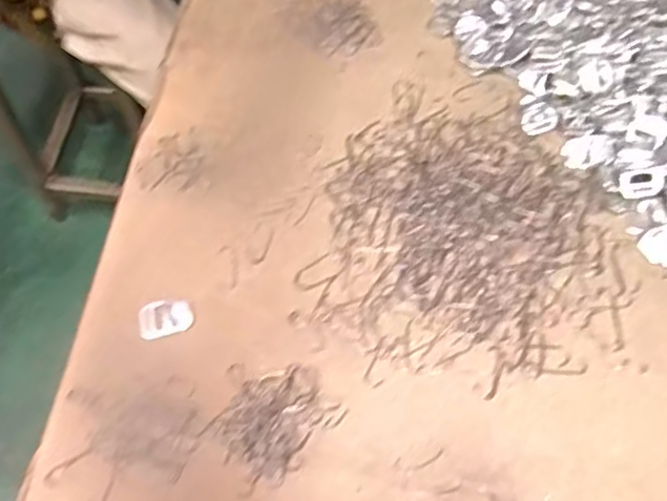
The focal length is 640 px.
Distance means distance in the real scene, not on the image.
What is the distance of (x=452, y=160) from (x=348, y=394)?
232 millimetres

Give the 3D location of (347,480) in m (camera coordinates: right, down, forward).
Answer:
(0.009, 0.160, 0.441)

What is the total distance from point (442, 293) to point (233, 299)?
0.17 metres

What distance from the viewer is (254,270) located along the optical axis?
0.52 meters

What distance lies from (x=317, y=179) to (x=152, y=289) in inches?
6.68

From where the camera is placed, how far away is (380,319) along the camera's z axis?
0.50 metres

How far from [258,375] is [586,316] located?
0.26 metres

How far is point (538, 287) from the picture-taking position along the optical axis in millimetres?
513

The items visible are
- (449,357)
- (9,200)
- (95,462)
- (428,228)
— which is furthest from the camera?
(9,200)

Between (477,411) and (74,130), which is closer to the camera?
(477,411)

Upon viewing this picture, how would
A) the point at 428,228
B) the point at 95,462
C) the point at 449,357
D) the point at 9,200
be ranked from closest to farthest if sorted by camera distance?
the point at 95,462, the point at 449,357, the point at 428,228, the point at 9,200

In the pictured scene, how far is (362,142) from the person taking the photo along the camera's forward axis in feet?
1.90

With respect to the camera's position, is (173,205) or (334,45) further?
(334,45)

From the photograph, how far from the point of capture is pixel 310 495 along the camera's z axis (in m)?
0.43

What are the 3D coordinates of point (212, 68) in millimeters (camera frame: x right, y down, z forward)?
(-118, -177, 621)

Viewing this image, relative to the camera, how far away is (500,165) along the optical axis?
1.866ft

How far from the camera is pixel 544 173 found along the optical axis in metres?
0.56

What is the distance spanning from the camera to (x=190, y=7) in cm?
66.5

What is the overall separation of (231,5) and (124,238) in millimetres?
292

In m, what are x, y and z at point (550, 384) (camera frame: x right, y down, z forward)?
(0.162, 0.100, 0.478)

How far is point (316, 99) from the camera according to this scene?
602 mm

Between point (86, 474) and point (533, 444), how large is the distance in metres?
0.32

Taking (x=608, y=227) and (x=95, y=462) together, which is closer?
(x=95, y=462)
